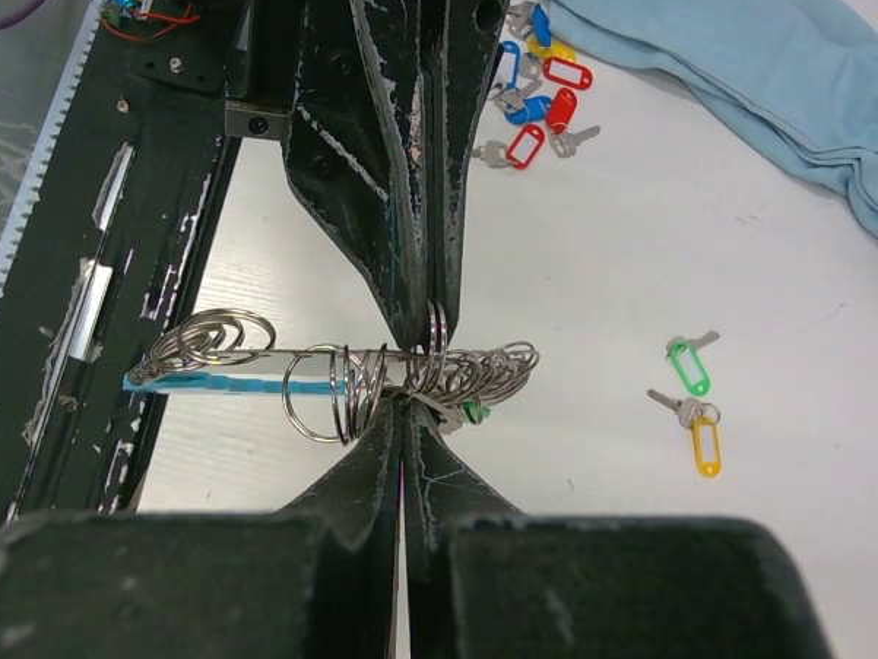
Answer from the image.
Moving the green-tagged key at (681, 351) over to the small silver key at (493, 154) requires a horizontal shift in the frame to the left.
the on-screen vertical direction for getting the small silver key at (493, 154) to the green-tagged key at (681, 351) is down
